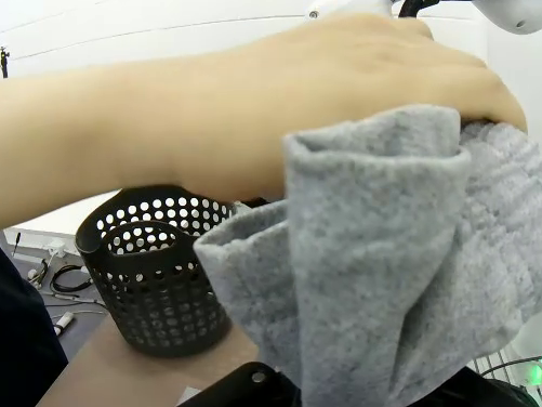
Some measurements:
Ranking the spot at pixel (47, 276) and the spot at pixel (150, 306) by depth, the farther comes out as the spot at pixel (47, 276).
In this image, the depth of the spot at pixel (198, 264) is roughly 0.48 meters.
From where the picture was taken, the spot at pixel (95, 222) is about 0.58 meters away.
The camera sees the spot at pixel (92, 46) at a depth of 1.85 meters.
